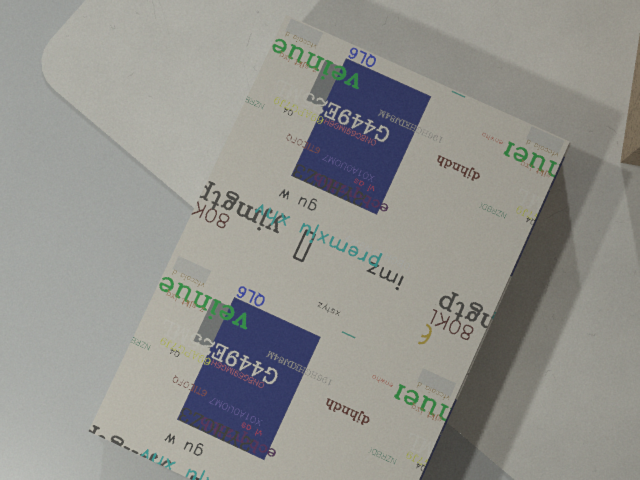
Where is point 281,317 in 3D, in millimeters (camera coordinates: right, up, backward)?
(-17, -33, -595)

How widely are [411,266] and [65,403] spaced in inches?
6.57

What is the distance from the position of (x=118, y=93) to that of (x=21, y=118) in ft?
0.151

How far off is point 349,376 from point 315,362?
0.016m

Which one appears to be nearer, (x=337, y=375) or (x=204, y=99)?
(x=337, y=375)

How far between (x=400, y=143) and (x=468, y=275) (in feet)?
0.212

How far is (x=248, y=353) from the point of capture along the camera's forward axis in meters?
0.593

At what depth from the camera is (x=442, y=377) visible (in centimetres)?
59.2

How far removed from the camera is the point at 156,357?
23.35 inches

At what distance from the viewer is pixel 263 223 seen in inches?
23.61

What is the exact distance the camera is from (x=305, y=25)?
610 mm

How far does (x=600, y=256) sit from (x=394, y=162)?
0.106 meters

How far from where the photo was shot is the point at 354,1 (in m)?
0.640

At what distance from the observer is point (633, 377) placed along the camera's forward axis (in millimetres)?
619

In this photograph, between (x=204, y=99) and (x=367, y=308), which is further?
(x=204, y=99)

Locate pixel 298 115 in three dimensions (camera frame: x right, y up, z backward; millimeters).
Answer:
(-9, 54, -605)

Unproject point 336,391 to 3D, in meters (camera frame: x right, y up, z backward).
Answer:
(0.007, -0.065, -0.591)

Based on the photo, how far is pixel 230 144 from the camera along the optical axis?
604 mm

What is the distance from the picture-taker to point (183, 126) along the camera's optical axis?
633 millimetres

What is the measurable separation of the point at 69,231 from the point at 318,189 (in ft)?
0.387

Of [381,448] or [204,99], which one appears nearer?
[381,448]
